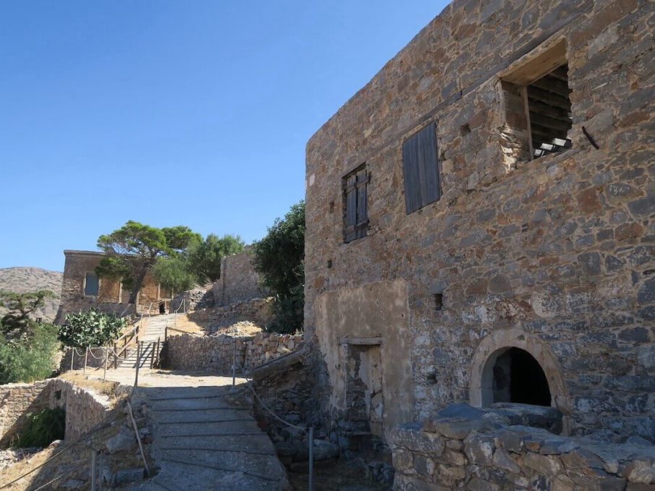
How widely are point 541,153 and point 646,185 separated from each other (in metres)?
3.07

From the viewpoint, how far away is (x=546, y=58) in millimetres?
5872

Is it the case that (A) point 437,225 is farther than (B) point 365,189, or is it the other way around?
(B) point 365,189

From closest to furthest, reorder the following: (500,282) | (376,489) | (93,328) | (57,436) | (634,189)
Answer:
(634,189)
(500,282)
(376,489)
(57,436)
(93,328)

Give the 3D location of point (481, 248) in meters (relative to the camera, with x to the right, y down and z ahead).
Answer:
(1.92, 0.04, 6.27)

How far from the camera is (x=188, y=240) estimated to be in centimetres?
4010

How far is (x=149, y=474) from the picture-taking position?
263 inches

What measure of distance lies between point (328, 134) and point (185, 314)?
20.3m

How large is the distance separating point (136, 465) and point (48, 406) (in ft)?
43.5

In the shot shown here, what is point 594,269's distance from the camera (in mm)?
4912

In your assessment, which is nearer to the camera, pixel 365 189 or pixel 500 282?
pixel 500 282

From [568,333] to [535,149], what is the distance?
12.5 feet

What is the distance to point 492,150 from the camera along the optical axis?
6267mm

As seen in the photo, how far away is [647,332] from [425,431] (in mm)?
2133

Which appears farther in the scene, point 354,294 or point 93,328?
point 93,328

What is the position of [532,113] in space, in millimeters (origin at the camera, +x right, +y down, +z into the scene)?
(3125, -2020, 7680)

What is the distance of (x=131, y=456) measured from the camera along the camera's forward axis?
7376 mm

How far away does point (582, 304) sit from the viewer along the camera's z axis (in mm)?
4976

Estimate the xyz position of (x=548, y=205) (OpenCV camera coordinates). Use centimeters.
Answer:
(239, -44, 546)

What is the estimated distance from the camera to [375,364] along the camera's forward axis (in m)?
8.44

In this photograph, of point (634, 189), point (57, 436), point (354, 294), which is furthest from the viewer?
point (57, 436)

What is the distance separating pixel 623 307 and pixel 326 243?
612 centimetres

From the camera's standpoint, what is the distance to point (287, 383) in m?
9.87
